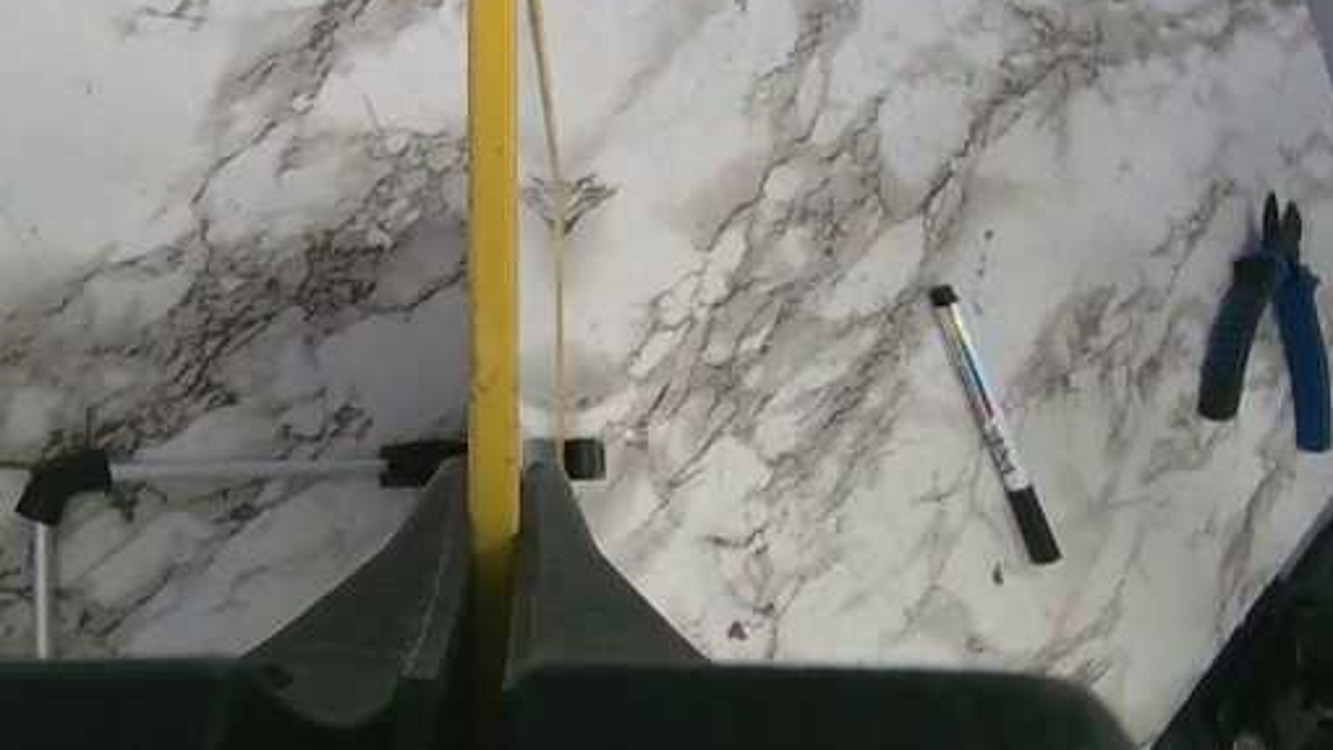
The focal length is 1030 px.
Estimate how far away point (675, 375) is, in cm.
37.7
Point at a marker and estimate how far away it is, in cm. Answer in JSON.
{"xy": [1023, 500], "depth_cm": 46.2}
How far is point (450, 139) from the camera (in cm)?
33.7
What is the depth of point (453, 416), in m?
0.331
